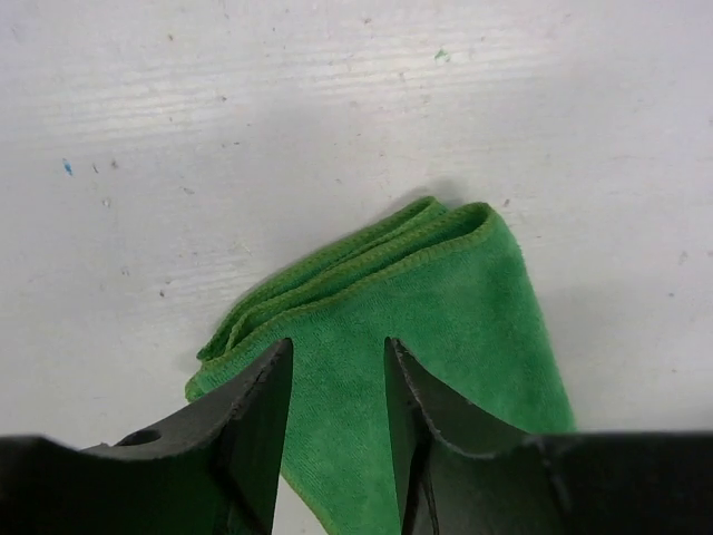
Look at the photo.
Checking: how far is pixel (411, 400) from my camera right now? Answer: 90 millimetres
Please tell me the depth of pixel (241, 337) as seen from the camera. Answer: 193 millimetres
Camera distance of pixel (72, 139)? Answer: 170 millimetres
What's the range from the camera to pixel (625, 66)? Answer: 184 millimetres
